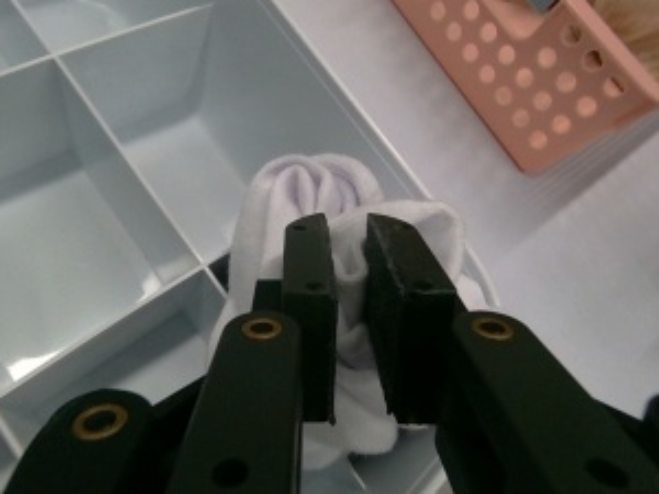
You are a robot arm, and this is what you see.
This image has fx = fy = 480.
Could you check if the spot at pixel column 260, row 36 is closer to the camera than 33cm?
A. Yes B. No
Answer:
A
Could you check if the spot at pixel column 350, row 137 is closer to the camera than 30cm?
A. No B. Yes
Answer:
B
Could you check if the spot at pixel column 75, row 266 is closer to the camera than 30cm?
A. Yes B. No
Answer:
A
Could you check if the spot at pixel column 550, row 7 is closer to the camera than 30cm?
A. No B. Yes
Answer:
B
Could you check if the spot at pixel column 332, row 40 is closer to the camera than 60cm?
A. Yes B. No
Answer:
A
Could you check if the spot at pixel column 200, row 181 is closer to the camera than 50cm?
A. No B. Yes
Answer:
B
